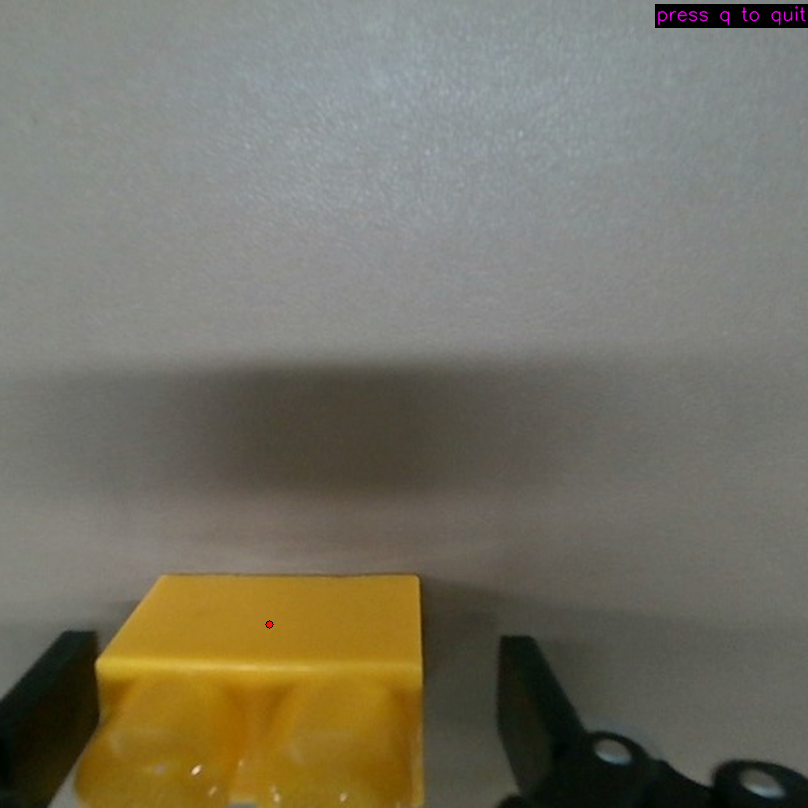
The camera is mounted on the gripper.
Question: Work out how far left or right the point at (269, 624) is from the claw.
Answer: Left: 5 millimeters

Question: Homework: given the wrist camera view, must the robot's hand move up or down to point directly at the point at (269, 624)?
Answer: Up

